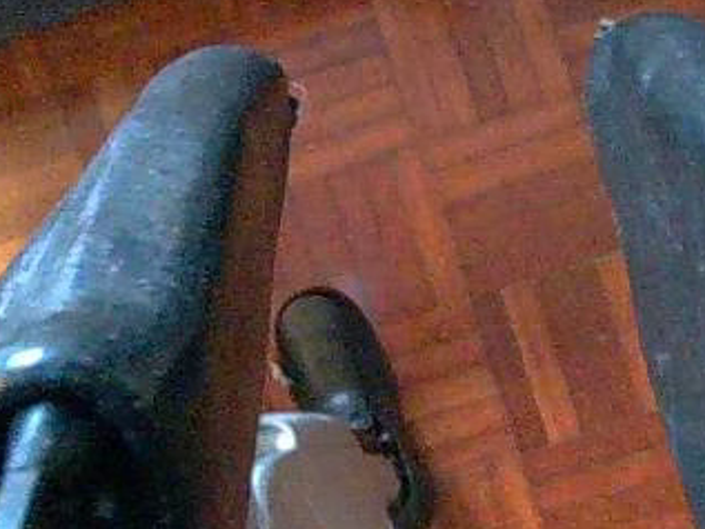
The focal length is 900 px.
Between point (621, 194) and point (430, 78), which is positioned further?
point (430, 78)

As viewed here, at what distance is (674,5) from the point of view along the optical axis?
2.150 feet

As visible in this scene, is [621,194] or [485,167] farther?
[485,167]

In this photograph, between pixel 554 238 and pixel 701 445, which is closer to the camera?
pixel 701 445

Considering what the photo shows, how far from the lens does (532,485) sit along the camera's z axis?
0.693m

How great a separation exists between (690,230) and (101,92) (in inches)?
27.23

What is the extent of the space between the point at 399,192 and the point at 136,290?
635mm

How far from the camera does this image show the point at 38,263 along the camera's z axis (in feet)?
0.207

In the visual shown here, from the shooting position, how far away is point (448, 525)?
0.703 metres

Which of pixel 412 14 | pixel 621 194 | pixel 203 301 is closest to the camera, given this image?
pixel 203 301

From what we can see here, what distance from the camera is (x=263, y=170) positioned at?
7.9 cm

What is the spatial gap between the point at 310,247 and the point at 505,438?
0.695 feet

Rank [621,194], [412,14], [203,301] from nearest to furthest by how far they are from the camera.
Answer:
[203,301]
[621,194]
[412,14]

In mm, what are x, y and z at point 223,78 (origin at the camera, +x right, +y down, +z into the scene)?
(-12, -17, 80)

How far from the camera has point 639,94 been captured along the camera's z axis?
79 millimetres

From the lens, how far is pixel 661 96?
7.5 cm

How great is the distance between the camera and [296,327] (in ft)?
2.237

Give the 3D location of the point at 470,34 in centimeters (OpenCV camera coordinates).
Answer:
(9.1, -17.8, 67.5)

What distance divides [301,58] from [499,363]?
0.282 m

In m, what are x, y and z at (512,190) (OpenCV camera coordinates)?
(0.124, -0.058, 0.681)

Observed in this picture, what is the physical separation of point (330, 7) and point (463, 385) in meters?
0.311

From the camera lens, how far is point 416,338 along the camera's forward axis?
0.697m

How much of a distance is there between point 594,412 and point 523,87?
10.10 inches
